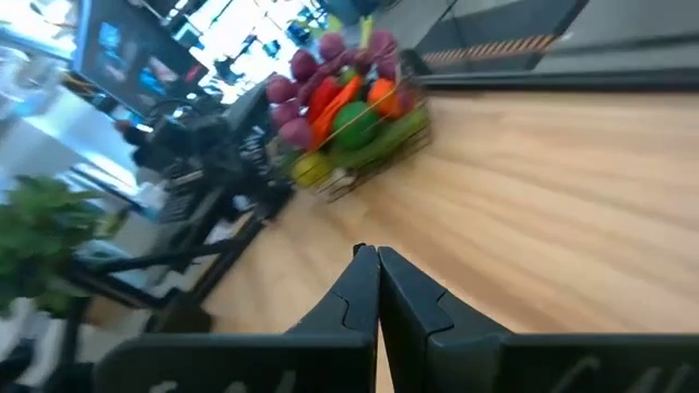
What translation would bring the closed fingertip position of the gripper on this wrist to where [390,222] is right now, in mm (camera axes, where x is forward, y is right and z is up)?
(417, 54, -15)

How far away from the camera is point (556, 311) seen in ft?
0.985

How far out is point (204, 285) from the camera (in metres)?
0.843

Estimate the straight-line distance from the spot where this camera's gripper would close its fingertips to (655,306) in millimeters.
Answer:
268

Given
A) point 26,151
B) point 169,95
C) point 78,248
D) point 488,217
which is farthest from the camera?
point 26,151

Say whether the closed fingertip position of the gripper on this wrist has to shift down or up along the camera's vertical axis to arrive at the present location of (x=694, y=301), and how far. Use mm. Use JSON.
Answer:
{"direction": "down", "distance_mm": 53}

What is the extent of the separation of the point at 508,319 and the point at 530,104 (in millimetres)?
296

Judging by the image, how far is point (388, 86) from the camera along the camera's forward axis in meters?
0.556

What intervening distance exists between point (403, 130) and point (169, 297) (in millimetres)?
574

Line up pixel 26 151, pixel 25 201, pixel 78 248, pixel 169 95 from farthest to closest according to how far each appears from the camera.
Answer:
pixel 26 151 → pixel 169 95 → pixel 78 248 → pixel 25 201

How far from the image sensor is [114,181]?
4.407 m

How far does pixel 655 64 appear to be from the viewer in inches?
14.15

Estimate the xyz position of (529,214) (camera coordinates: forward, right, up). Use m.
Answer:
(0.374, 0.193, -0.016)

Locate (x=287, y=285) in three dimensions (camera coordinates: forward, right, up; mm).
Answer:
(619, -104, -151)

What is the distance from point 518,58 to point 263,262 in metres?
1.934

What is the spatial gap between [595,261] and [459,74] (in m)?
0.409

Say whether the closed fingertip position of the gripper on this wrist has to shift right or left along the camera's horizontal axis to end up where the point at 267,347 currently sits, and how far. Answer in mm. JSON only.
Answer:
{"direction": "left", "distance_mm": 18}

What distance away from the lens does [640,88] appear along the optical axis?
368mm

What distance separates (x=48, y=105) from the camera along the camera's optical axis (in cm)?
405.6

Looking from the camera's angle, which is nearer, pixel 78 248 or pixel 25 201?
pixel 25 201

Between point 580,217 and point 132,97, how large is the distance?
4.849 feet

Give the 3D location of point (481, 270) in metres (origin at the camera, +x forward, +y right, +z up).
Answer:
(0.374, 0.142, -0.075)

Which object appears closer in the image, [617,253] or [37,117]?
[617,253]

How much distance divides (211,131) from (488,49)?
216.0cm

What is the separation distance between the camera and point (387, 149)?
58.1 cm

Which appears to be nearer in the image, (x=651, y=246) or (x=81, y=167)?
(x=651, y=246)

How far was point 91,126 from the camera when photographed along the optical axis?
4.267 meters
